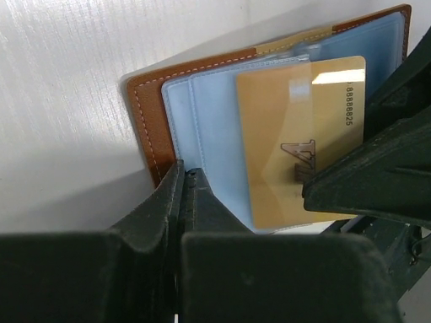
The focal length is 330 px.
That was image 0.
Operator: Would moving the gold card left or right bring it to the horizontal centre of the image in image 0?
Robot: left
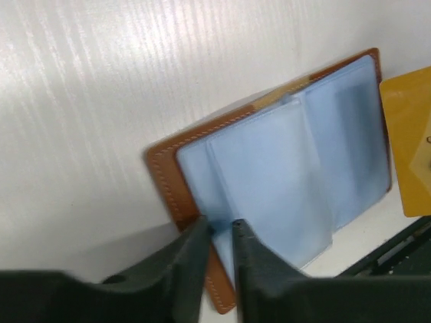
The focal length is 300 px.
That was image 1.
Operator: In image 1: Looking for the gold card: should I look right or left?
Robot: right
